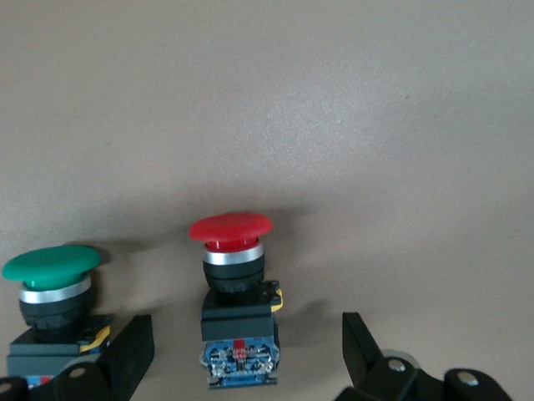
Vertically, in the tool's frame, how far is it from the tool tip's line to the red button at pixel [230, 231]?
Answer: 1.8in up
How far does the red button at pixel [230, 231] lie from the point of view of this shot?
Answer: 6.0in
what's the side-to-side gap from the fingers to the red button at pixel [230, 231]
Answer: 0.3in left
